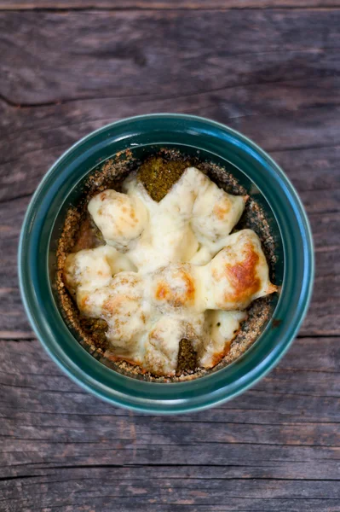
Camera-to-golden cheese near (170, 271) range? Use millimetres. ~463 millimetres
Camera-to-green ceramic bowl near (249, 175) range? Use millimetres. ~473 millimetres
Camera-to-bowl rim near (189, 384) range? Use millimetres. ~468 millimetres
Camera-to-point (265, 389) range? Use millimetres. ~540 millimetres
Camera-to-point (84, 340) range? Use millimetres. ~474 millimetres
